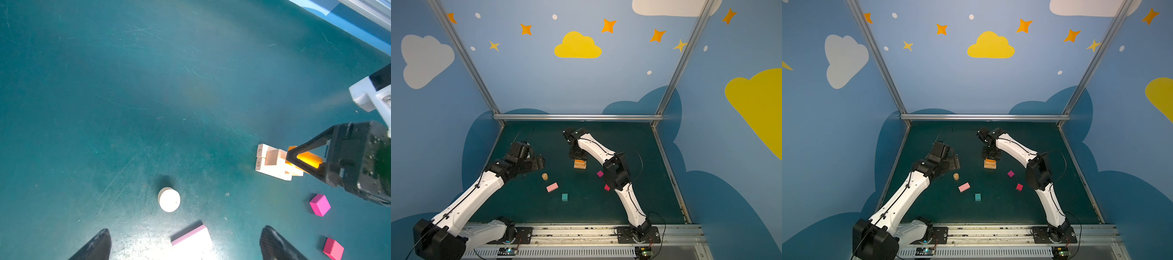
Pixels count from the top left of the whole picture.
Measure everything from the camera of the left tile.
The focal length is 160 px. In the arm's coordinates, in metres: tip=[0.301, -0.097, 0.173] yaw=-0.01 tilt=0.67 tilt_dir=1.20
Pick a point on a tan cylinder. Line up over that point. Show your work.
Tan cylinder: at (169, 199)
Going straight down, the gripper lands at: (156, 198)
Error right in the picture ≈ 0.016 m
Error up in the picture ≈ -0.002 m
Picture right, in the arm's axes = (cos(yaw), sin(yaw)) = (cos(-0.01), sin(-0.01)) = (1.000, -0.010)
Picture up, in the arm's axes = (-sin(yaw), cos(yaw)) = (0.010, 1.000)
Move = error right × picture right + error up × picture up = 0.016 × (1.000, -0.010) + (-0.002) × (0.010, 1.000) = (0.016, -0.002) m
Target = tip + move = (0.301, -0.097) + (0.016, -0.002) = (0.317, -0.099) m
Length of the move = √(0.016² + (-0.002)²) = 0.016 m
Lined up before the move (within 0.02 m)? 0.016 < 0.02, so yes
